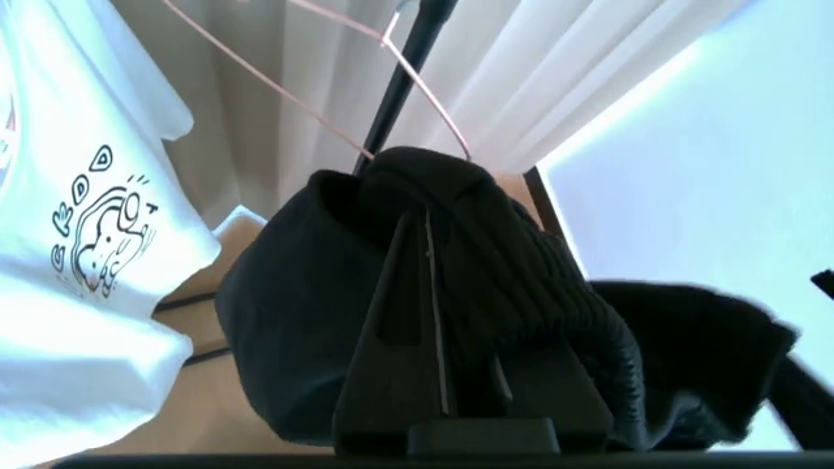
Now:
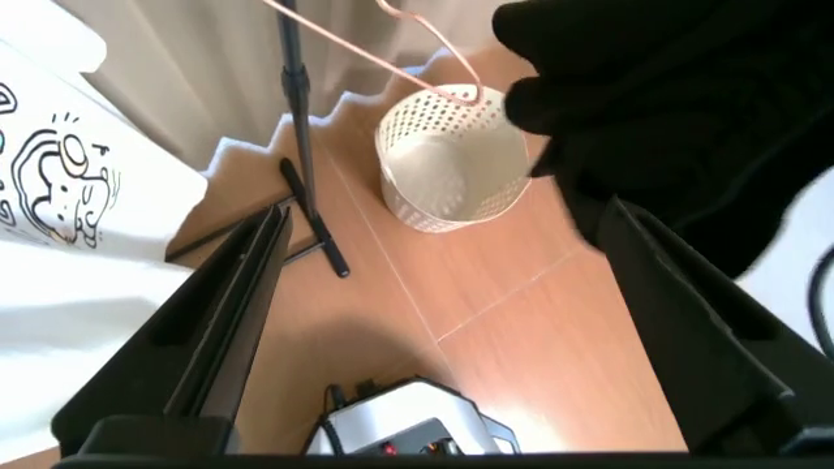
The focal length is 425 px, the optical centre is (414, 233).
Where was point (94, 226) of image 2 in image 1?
[114, 275]
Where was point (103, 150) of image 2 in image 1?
[153, 209]
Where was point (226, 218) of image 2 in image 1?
[217, 282]
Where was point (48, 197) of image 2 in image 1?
[94, 245]
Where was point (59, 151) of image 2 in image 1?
[120, 206]
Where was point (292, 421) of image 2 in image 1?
out of view
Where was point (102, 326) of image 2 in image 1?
[96, 384]
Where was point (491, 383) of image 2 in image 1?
out of view
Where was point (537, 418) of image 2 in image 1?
out of view
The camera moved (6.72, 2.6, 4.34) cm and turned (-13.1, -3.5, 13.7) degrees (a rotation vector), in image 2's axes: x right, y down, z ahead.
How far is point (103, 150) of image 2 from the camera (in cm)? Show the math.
Match in image 1: (153, 209)
Lens distortion: small
Without the rotation = (153, 209) rotated by (13.1, 3.5, -13.7) degrees = (172, 172)
Shift in x = 172 − 103 = 69 px
Pixels from centre = 172 − 414 = -242 px
Depth = (focal length × move right − pixels from centre × move ahead) / shift = (425 × 6.72 − (-242) × 4.34) / 69 = (2856 − (-1050.28)) / 69 = 3906.28 / 69 = 56.6 cm
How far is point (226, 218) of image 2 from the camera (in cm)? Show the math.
Match in image 1: (217, 282)
Lens distortion: small
Without the rotation = (217, 282) rotated by (13.1, 3.5, -13.7) degrees = (255, 226)
Shift in x = 255 − 226 = 29 px
Pixels from centre = 255 − 414 = -159 px
Depth = (focal length × move right − pixels from centre × move ahead) / shift = (425 × 6.72 − (-159) × 4.34) / 29 = (2856 − (-690.06)) / 29 = 3546.06 / 29 = 122.3 cm
